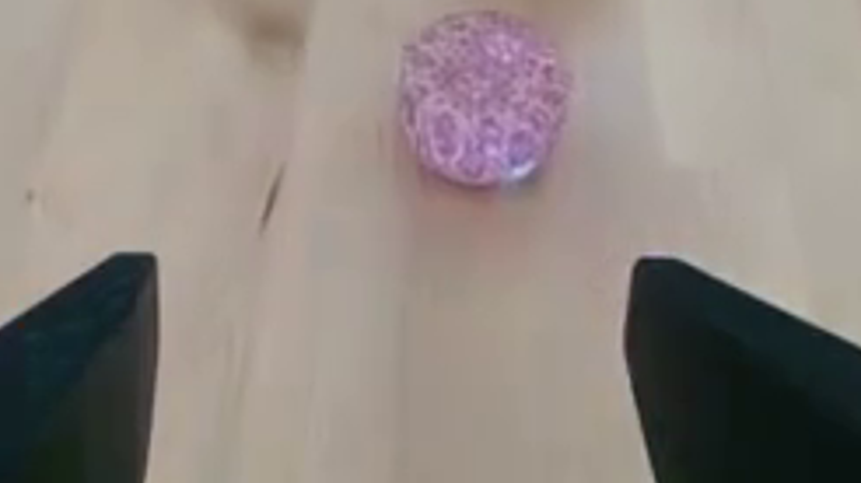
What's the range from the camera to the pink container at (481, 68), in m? 0.407m
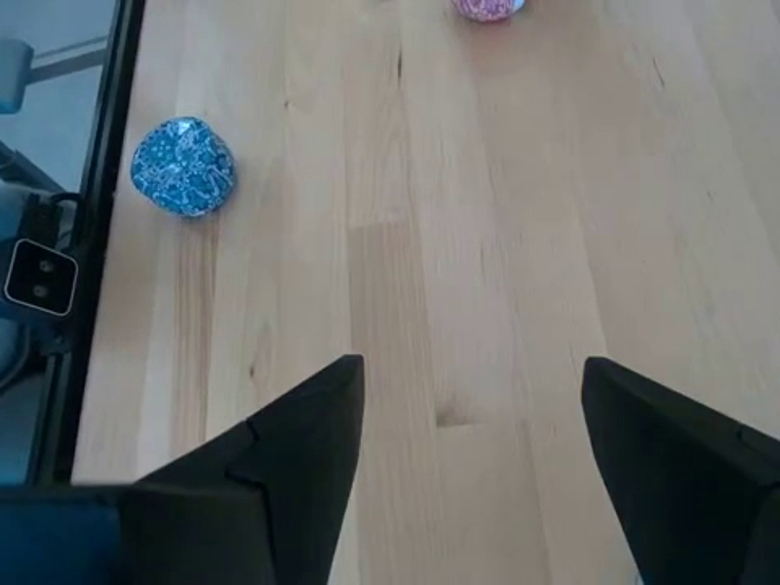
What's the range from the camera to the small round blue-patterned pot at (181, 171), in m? 0.334m
